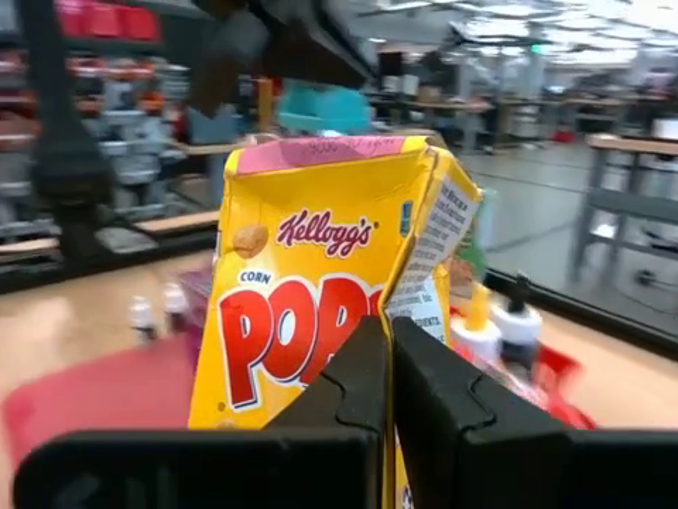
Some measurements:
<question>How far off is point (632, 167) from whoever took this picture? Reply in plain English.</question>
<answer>Point (632, 167) sits about 286.2 centimeters away.</answer>
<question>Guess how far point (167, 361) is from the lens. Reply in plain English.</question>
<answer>Looks like 29.7 centimeters.</answer>
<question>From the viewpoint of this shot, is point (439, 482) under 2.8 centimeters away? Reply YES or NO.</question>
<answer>NO.</answer>
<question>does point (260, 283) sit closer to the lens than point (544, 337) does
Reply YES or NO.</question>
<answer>YES.</answer>
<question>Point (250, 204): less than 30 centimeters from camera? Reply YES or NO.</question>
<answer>YES.</answer>
